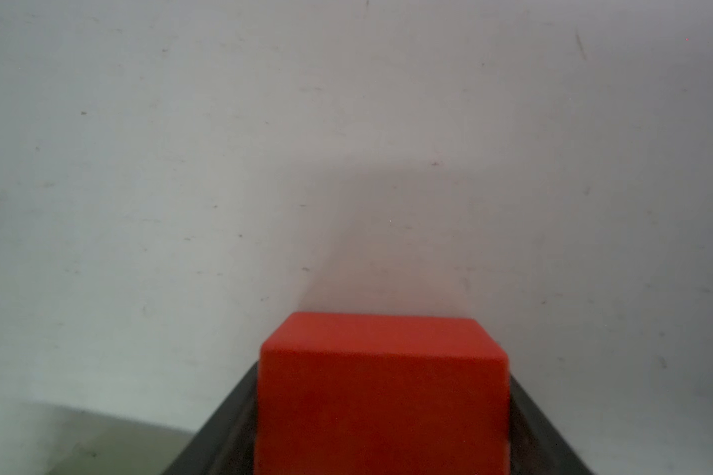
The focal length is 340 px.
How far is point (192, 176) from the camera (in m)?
0.112
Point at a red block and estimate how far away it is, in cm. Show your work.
Pixel: (382, 395)
Edges: (258, 394), (509, 405)
Apparent size = √((509 − 258)² + (405 − 394)²) = 251 px
Real size ≈ 5.5 cm
Depth = focal length × real size / apparent size = 340 × 5.5 / 251 = 7.5 cm
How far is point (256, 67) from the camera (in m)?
0.116
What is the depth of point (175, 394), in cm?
10.7
